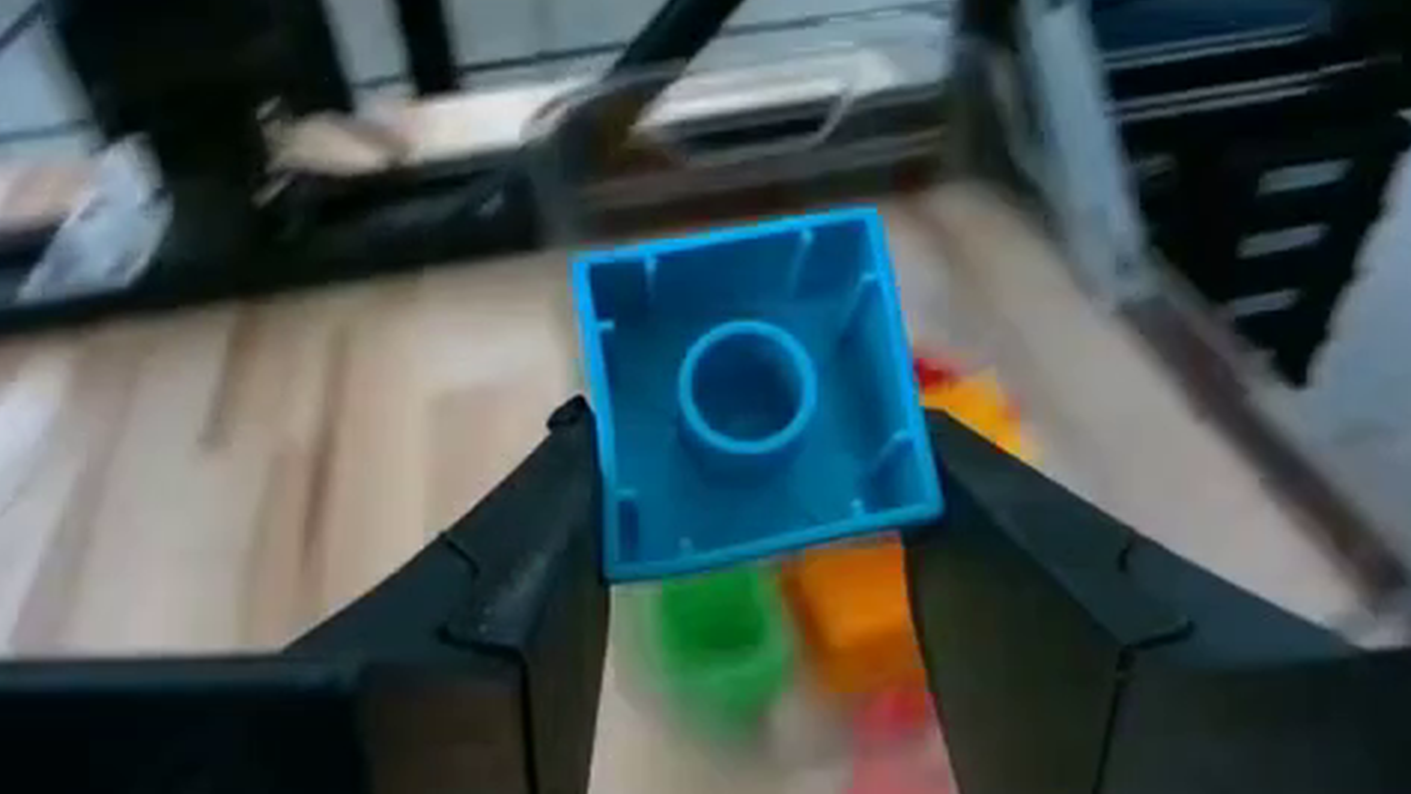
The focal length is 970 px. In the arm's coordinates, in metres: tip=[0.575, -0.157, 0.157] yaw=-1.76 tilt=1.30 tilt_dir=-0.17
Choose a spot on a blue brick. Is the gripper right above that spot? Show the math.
Blue brick: pixel (750, 392)
Where the gripper would land: (760, 452)
Error right in the picture ≈ -0.001 m
Error up in the picture ≈ -0.002 m
Picture right, in the arm's axes = (cos(yaw), sin(yaw)) = (cos(-1.76), sin(-1.76)) = (-0.188, -0.982)
Picture up, in the arm's axes = (-sin(yaw), cos(yaw)) = (0.982, -0.188)
Move = error right × picture right + error up × picture up = -0.001 × (-0.188, -0.982) + (-0.002) × (0.982, -0.188) = (-0.002, 0.001) m
Target = tip + move = (0.575, -0.157) + (-0.002, 0.001) = (0.573, -0.156) m
Length of the move = √((-0.002)² + 0.001²) = 0.002 m
Lined up (within 0.02 m)? 0.002 < 0.02, so yes
